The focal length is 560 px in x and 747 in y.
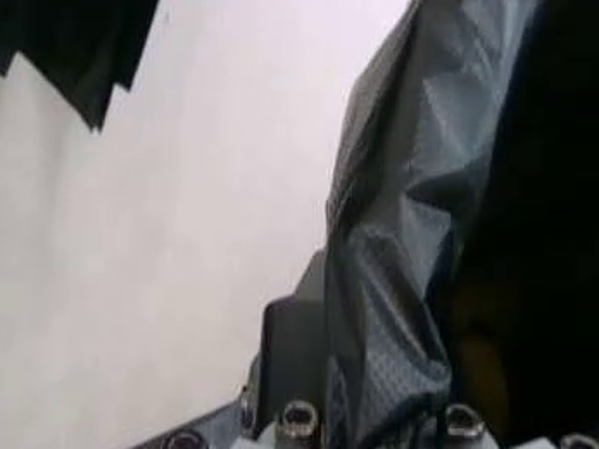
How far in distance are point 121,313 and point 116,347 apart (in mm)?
33

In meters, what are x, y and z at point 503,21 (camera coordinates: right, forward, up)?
(0.040, 0.113, 0.030)

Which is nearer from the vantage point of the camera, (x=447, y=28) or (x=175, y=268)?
(x=447, y=28)

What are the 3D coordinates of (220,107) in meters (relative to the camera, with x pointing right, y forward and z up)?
(-0.082, 0.588, 0.089)

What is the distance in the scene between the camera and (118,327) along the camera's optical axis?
0.584m

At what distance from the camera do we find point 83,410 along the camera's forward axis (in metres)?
0.587

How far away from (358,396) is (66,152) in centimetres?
41.8

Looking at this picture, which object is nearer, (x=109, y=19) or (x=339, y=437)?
(x=339, y=437)

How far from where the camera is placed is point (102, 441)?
630 mm

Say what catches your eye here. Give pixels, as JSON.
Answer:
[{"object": "black film", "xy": [389, 441]}]

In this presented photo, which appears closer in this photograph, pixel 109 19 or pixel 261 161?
pixel 109 19

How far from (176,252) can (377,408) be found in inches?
21.39

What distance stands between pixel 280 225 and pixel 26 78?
42.2 centimetres

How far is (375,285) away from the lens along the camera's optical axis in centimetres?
10.1

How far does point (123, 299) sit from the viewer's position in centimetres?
57.5

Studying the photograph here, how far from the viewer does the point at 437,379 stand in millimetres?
97

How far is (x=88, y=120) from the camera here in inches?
13.18

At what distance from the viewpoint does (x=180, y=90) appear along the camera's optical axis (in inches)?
20.96
